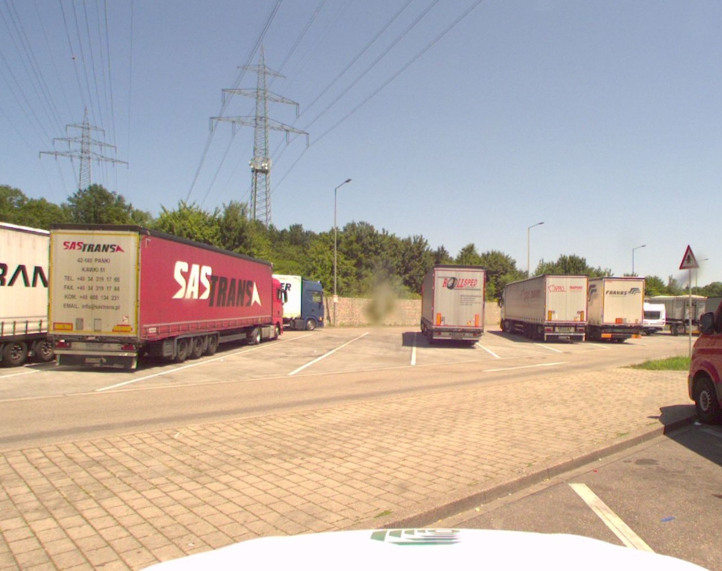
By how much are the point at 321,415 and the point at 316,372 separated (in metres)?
8.72

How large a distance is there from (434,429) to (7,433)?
5.79 metres

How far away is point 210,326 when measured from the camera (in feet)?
68.2

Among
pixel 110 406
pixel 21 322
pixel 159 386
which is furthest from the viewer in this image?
pixel 21 322

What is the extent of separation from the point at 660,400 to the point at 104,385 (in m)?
12.2

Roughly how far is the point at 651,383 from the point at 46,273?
1541 centimetres

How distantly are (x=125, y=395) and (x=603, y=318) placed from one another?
27.7m

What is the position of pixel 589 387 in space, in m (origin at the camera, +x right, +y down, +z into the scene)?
(4.63, 2.03, 10.62)

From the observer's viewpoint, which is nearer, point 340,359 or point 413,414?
point 413,414

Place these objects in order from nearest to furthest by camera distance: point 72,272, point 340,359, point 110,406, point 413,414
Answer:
point 413,414
point 110,406
point 72,272
point 340,359

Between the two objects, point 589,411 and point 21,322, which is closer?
point 589,411

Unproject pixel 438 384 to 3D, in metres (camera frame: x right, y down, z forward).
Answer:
(1.81, 2.25, 12.38)

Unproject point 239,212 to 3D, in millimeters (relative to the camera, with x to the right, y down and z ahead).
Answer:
(-9950, -5949, 47791)

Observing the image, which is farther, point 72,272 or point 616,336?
point 616,336

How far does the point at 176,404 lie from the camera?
10276mm

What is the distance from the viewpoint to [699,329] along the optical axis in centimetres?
731

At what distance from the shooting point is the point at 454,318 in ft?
87.4

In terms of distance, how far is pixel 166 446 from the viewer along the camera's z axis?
20.2 feet

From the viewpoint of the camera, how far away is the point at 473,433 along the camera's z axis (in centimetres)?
660

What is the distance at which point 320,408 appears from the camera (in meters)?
8.37

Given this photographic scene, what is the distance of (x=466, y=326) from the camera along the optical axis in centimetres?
2635

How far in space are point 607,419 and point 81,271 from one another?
46.2 feet

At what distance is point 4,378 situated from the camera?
14.7m
